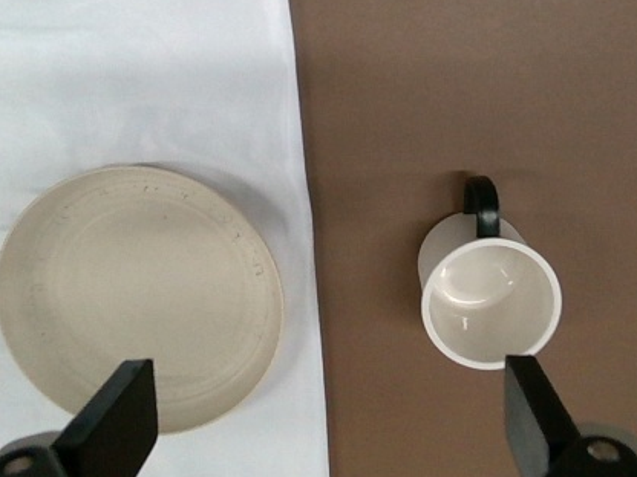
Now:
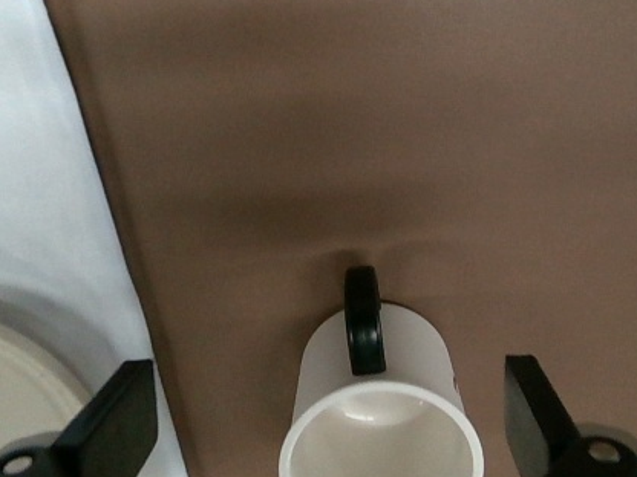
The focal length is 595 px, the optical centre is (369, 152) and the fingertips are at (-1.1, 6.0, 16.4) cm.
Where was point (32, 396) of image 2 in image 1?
[223, 256]
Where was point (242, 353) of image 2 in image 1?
[375, 244]
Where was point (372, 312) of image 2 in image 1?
[492, 199]
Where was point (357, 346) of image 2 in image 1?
[482, 219]
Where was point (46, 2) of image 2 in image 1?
out of view
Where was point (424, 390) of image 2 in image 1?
[525, 247]
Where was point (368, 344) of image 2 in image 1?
[489, 220]
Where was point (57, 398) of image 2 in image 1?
[240, 260]
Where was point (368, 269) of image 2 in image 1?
[484, 177]
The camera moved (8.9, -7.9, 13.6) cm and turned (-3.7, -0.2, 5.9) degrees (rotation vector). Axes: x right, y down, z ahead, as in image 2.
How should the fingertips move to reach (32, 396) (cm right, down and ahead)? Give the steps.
Match in image 1: (223, 256)
Lens distortion: small
With the camera's turn undone = (223, 256) rotated by (3.7, 0.2, -5.9) degrees = (236, 231)
Parallax in x = 236 - 32 = 204 px
Pixels from centre = 236 - 369 = -133 px
Depth = (focal length × move right - pixels from centre × move ahead) / parallax = (595 × 8.9 - (-133) × 13.6) / 204 = (5295.5 - (-1808.8)) / 204 = 7104.3 / 204 = 34.8 cm
Right of the camera ≈ -19.9 cm
Down from the camera ≈ 14.6 cm
From the fingertips = (right, down, depth) - fingertips = (-19.9, 14.6, 34.8) - (-1.1, 6.0, 16.4) = (-18.8, 8.6, 18.4) cm
Between the fingers? no
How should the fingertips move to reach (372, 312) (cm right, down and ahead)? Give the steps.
Match in image 1: (492, 199)
Lens distortion: small
With the camera's turn undone = (492, 199) rotated by (3.7, 0.2, -5.9) degrees = (496, 148)
Parallax in y = 148 - 312 = -164 px
Pixels from centre = 148 - 152 = -4 px
Depth = (focal length × move down - pixels from centre × move ahead) / parallax = (595 × (-7.9) - (-4) × 13.6) / (-164) = (-4700.5 - (-54.4)) / (-164) = -4646.1 / (-164) = 28.3 cm
Right of the camera = (x - centre x) × depth / focal length = (372 - 369) × 28.3 / 595 = 0.1 cm
Down from the camera = (y - centre y) × depth / focal length = (312 - 152) × 28.3 / 595 = 7.6 cm
From the fingertips = (right, down, depth) - fingertips = (0.1, 7.6, 28.3) - (-1.1, 6.0, 16.4) = (1.2, 1.6, 11.9) cm
Between the fingers? no
